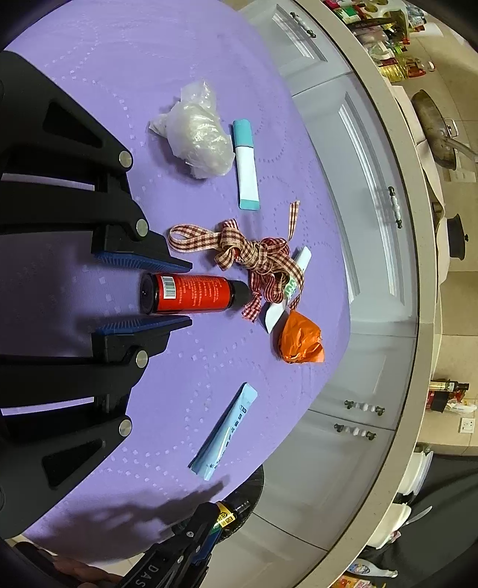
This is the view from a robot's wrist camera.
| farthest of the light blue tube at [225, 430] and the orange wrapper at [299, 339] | orange wrapper |
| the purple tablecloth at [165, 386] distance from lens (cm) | 13.3 |
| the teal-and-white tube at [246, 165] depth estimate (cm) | 17.4 |
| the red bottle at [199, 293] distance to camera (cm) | 12.6 |
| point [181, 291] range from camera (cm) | 11.8 |
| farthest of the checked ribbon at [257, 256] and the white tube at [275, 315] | white tube |
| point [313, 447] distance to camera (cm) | 48.0 |
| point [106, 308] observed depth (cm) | 11.1 |
